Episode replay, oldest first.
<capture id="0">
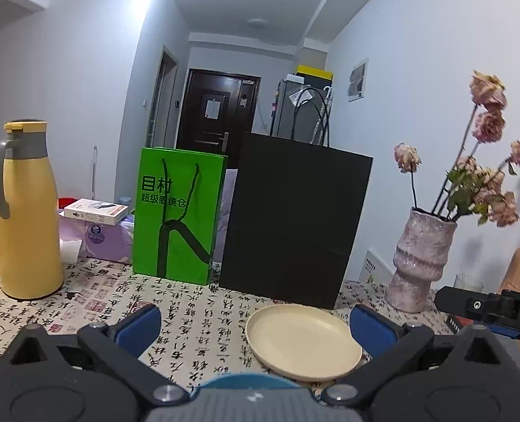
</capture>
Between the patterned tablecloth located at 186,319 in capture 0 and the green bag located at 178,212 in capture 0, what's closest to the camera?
the patterned tablecloth

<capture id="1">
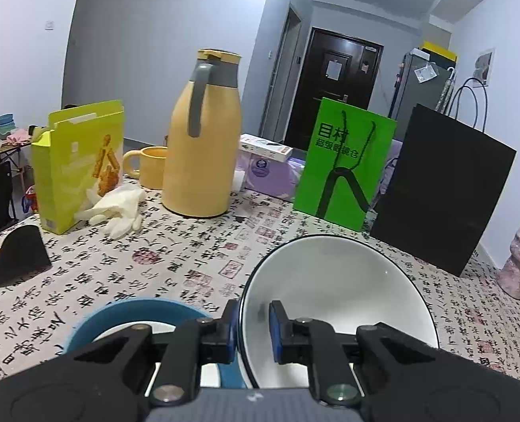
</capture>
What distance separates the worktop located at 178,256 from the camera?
45.5 centimeters

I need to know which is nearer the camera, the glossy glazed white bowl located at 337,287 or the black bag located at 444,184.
the glossy glazed white bowl

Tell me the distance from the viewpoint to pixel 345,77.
450.6 centimeters

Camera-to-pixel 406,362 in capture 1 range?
7.5 centimeters

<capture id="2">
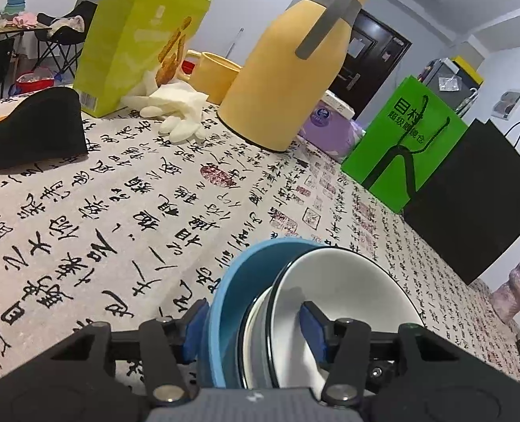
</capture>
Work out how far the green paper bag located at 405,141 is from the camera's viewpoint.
59.6 centimeters

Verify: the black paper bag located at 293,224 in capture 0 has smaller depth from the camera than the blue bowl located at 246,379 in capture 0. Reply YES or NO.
NO

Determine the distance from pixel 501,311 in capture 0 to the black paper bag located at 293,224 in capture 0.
46.8 centimeters

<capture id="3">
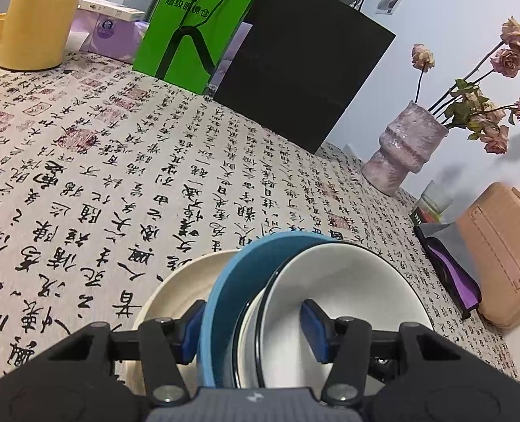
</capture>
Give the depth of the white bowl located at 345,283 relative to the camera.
16.1 centimeters

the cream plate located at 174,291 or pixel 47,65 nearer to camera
the cream plate located at 174,291

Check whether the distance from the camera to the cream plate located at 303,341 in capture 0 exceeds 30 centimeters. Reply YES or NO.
YES

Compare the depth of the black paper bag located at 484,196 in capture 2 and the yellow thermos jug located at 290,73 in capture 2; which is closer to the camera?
the yellow thermos jug

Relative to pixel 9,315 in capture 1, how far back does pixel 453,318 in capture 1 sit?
19.5 centimeters

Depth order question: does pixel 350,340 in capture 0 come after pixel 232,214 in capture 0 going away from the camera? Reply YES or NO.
NO

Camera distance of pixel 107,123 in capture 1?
49.8 centimeters

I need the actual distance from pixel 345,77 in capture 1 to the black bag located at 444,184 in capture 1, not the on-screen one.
461.8 centimeters

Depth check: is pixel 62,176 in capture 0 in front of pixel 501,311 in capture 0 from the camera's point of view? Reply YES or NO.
NO

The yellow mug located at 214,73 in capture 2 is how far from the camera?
51.8 centimeters

